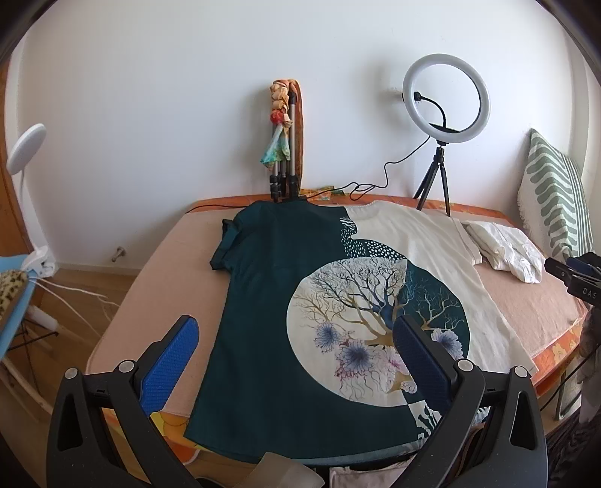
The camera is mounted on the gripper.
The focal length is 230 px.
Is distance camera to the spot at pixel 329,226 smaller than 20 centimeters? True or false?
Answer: False.
